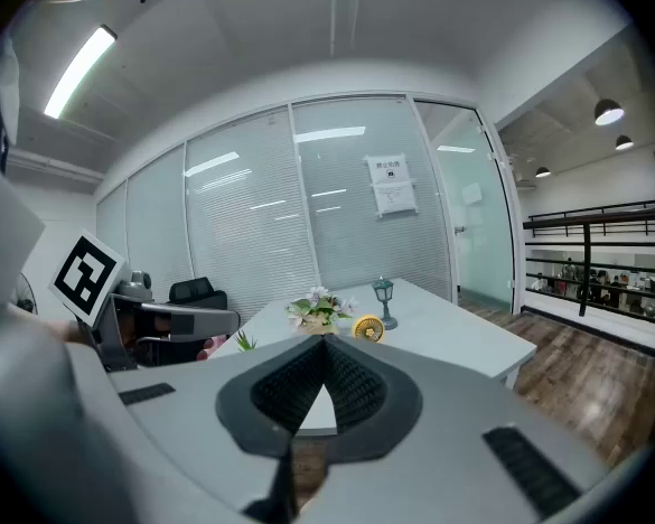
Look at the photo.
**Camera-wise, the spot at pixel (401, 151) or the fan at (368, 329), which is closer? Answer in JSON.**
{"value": "fan at (368, 329)"}

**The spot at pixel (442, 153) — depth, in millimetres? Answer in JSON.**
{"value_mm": 1206}

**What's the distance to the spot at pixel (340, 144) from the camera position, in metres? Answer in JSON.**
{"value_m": 1.163}

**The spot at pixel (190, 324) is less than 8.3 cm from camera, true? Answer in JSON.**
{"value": false}

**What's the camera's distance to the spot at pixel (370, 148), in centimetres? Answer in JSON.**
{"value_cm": 116.2}

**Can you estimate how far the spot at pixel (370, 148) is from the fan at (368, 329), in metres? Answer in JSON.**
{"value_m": 1.338}

